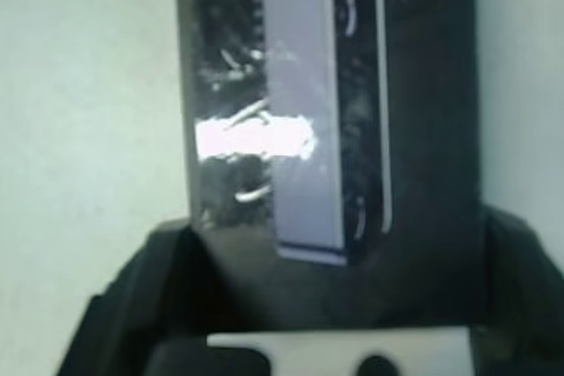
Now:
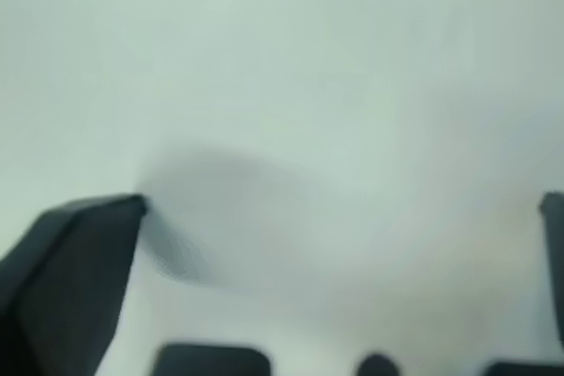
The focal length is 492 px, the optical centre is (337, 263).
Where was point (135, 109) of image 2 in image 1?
out of view
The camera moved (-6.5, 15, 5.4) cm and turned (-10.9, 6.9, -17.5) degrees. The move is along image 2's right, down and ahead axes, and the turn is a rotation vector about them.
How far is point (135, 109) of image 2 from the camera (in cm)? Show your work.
In image 1: out of view, so can't triangulate
Depth ≈ 11.3 cm
